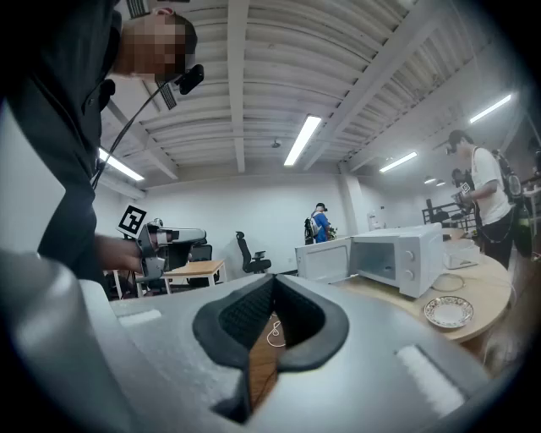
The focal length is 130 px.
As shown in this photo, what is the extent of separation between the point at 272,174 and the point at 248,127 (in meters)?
1.365

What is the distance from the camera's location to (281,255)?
2.967 meters

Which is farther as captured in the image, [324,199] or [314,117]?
[324,199]

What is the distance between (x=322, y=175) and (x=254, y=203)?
2.086 m

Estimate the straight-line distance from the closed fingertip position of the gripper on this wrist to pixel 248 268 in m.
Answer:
2.579

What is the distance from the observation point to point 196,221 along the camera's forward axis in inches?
107.46

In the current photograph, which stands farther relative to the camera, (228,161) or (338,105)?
(228,161)

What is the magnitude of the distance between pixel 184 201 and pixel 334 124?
138.97 inches

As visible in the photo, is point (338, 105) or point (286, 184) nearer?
point (338, 105)

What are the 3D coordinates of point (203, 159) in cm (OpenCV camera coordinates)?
(-166.0, -128.2, 267.3)

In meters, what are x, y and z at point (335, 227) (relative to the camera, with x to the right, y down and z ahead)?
(1.688, 0.388, 3.337)

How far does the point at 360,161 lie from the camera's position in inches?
117.82

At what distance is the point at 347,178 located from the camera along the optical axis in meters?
3.385

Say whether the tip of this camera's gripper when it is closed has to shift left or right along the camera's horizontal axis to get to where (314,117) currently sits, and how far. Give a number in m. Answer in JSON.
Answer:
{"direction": "right", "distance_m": 0.497}

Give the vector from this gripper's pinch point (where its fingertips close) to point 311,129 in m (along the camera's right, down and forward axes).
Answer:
(0.505, -1.167, 1.385)

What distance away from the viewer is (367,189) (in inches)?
143.76

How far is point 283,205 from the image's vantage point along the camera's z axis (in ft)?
10.307

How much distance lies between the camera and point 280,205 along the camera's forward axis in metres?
3.127

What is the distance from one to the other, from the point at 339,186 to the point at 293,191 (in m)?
1.507

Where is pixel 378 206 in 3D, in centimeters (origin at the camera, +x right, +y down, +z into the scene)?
(351.2, -23.8, 363.2)

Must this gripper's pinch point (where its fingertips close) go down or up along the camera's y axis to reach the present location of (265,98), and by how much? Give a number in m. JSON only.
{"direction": "up", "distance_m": 1.706}

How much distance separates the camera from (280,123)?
6.569 feet

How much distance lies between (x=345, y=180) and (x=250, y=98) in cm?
316.7

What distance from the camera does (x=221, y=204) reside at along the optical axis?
113.47 inches

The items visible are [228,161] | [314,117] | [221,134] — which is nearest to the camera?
[314,117]

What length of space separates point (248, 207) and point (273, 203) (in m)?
0.617

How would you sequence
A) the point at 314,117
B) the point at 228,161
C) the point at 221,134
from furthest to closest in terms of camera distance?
the point at 228,161
the point at 221,134
the point at 314,117
